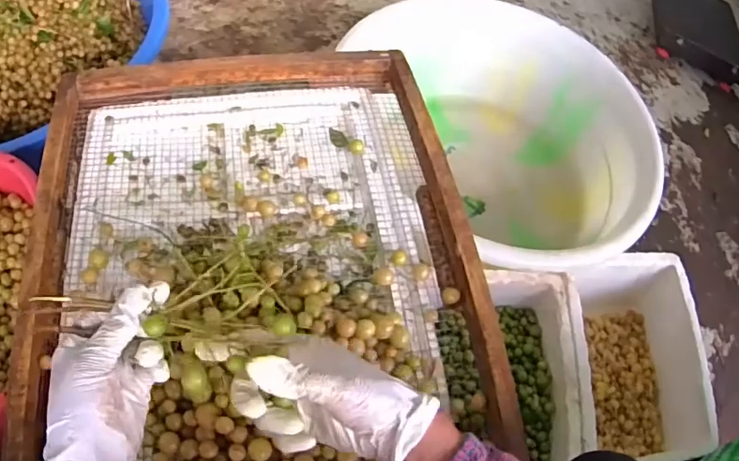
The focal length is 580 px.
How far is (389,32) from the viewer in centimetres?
98.2

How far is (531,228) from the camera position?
912 millimetres

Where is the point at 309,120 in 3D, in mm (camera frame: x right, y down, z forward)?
(-69, -128, 659)

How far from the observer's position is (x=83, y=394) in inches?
11.36

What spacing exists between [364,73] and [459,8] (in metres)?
0.402

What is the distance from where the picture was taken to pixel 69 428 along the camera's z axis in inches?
11.01

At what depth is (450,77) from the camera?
3.327ft

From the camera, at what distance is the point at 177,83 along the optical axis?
24.98 inches

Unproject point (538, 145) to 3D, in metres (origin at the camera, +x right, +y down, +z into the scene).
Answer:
(0.297, -0.138, 0.957)

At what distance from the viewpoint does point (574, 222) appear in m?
0.878

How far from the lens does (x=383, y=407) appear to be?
34.4cm

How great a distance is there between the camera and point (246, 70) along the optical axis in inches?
25.64

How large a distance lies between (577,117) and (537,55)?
0.127m

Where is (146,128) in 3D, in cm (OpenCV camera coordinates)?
(-25.3, -11.7, 61.4)
